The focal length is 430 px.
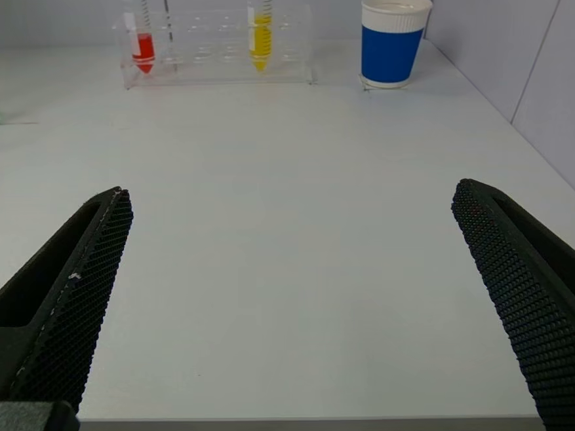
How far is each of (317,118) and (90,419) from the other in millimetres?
350

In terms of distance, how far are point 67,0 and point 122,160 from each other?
0.39 meters

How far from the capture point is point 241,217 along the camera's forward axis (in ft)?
1.08

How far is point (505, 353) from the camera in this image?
0.24 meters

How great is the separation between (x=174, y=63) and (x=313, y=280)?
1.319ft

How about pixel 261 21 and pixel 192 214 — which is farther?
pixel 261 21

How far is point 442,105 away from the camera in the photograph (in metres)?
0.49

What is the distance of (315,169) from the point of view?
1.258 ft

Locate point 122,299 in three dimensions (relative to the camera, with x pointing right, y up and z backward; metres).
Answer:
(-0.106, -0.053, -0.266)

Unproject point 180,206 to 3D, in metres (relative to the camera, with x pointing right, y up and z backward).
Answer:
(-0.087, 0.008, -0.340)

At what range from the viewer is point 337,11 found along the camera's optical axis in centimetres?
64.9

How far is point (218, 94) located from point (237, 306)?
318mm

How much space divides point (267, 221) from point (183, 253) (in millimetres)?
69

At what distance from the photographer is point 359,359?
0.24 metres

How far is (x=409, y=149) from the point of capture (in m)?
0.41

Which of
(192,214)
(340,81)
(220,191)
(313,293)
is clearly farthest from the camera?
(340,81)

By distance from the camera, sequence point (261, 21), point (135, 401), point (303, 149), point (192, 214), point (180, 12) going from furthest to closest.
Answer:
1. point (180, 12)
2. point (261, 21)
3. point (303, 149)
4. point (192, 214)
5. point (135, 401)

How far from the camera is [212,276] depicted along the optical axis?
0.927ft

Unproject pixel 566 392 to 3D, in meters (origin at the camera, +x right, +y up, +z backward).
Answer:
(0.050, -0.032, -0.080)

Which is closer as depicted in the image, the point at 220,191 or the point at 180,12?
the point at 220,191

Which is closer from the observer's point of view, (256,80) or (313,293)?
(313,293)

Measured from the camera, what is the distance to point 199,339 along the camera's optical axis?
244 millimetres

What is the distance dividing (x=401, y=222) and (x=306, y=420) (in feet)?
0.56
